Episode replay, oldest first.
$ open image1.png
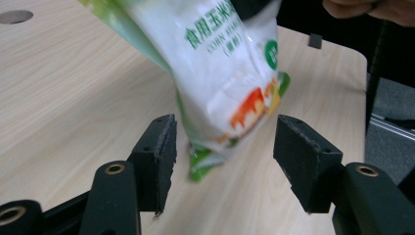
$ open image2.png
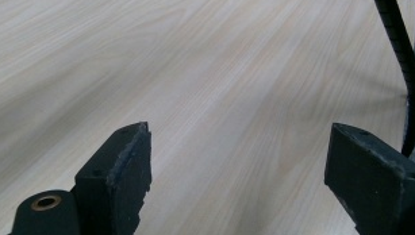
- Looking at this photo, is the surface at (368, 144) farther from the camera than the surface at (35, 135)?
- Nope.
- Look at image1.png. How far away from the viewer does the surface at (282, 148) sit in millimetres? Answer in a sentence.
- Relative to the camera, the surface at (282, 148) sits at a depth of 97 millimetres.
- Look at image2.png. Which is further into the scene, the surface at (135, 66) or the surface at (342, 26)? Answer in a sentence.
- Of the pair the surface at (135, 66) and the surface at (342, 26), the one farther out is the surface at (342, 26).
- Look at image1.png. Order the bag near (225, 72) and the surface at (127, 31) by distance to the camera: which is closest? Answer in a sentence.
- Of the bag near (225, 72) and the surface at (127, 31), the lower depth value goes to the surface at (127, 31).
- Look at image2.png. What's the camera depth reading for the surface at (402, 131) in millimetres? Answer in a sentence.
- Along the camera's viewing axis, the surface at (402, 131) is 219 millimetres out.
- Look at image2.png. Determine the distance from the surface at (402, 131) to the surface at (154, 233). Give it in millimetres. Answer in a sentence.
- In the real scene, the surface at (402, 131) and the surface at (154, 233) are separated by 194 millimetres, point to point.
